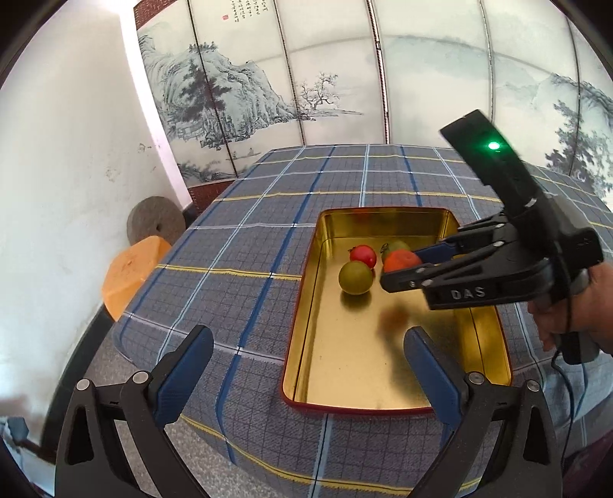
**For pixel (417, 71) and pixel (274, 94), which is farther from the camera?**
Pixel (274, 94)

**What is the distance between pixel (417, 71) and pixel (274, 94), measured point to point, in inches?**
Around 29.1 inches

**In this picture, how far from the camera is pixel (237, 160), in inches?**
Around 53.7 inches

**Need depth of pixel (353, 439) from the camera. (in inches)**
Around 5.9 inches

**What's the camera depth reading for pixel (499, 232), in inches?**
Around 5.4 inches

**Depth to pixel (296, 111), please. (in inches)**
Around 42.4 inches

**Quick check: how far is pixel (296, 111) from pixel (237, 160), in inches?**
Around 20.0 inches

**Pixel (259, 375) to pixel (353, 439), how far, in inches?**
Around 4.2 inches

